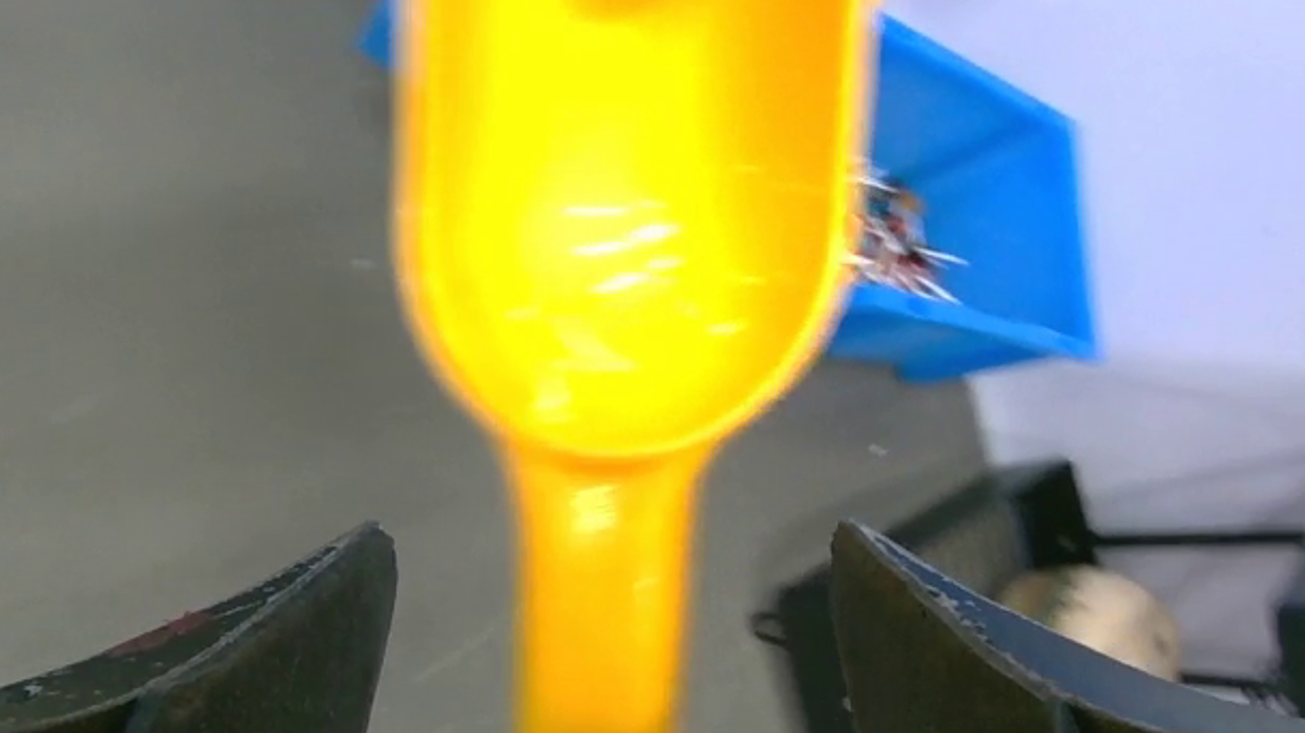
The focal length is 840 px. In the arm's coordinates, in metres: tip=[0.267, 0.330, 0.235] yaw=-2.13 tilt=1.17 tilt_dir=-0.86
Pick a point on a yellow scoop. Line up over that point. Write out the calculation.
Yellow scoop: pixel (624, 157)
Spot straight below the gripper: (284, 559)
Gap right in the picture ~ -0.020 m (as if seen from straight overhead; perspective puts the point's pixel right of the landing spot)
Gap up in the picture ~ 0.052 m
Picture right, in the arm's axes = (cos(yaw), sin(yaw)) = (cos(-2.13), sin(-2.13)) = (-0.531, -0.848)
Picture up, in the arm's axes = (-sin(yaw), cos(yaw)) = (0.848, -0.531)
Move = gap right * picture right + gap up * picture up = -0.020 * (-0.531, -0.848) + 0.052 * (0.848, -0.531) = (0.055, -0.011) m
Target = tip + move = (0.267, 0.330) + (0.055, -0.011) = (0.322, 0.319) m
Distance to move = sqrt(0.055**2 + (-0.011)**2) = 0.056 m
Lined up before moving (within 0.02 m)? 0.056 >= 0.02, so no
